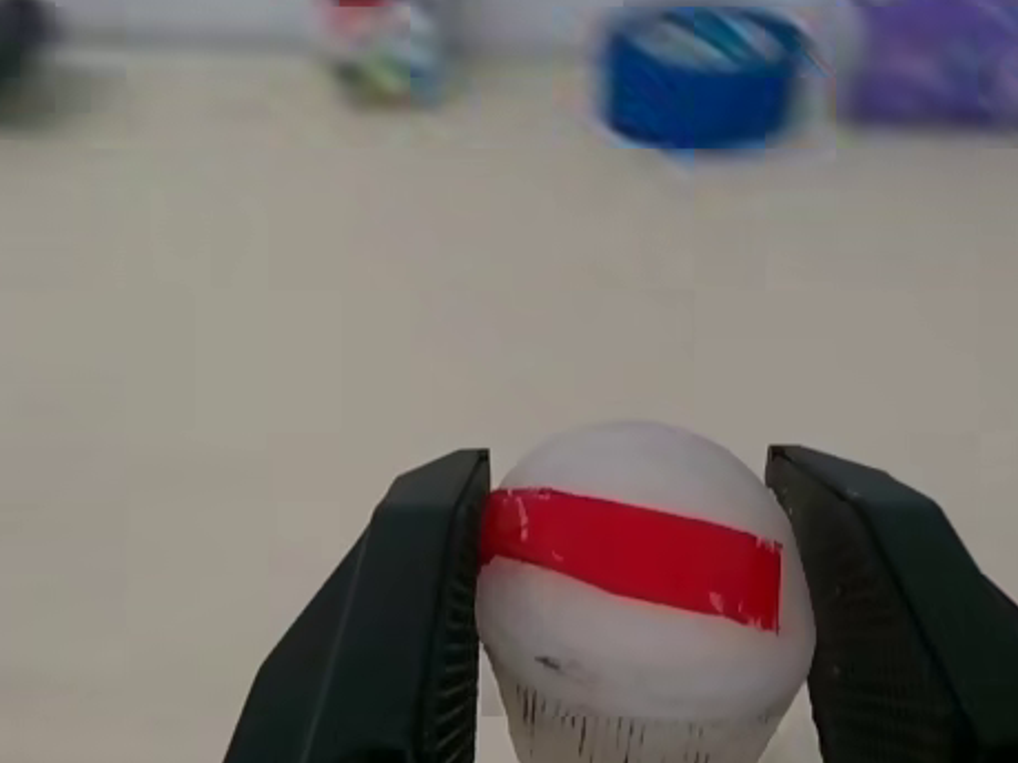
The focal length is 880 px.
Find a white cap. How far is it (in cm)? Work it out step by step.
Pixel: (644, 611)
Edge pixels: (492, 668), (803, 577)
Size in the image = sqrt((803 - 492)^2 + (668 - 577)^2) = 324 px
Actual size: about 3.0 cm
Depth = focal length * actual size / size in the image = 880 * 3.0 / 324 = 8.1 cm
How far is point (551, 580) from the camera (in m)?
0.078
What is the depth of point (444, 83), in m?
0.572
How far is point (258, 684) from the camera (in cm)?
6.5
